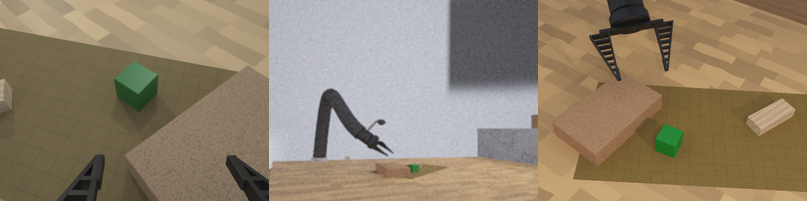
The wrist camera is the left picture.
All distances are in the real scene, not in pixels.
dist pixel column 91, row 13 to pixel column 204, row 66: 22.0 centimetres.
sensor-to-box at column 216, row 132 distance: 19.5 centimetres.
pixel column 188, row 33 depth value: 33.3 centimetres.
depth reading for the cube at column 136, row 85: 23.2 centimetres.
pixel column 81, row 96 camera range: 27.1 centimetres.
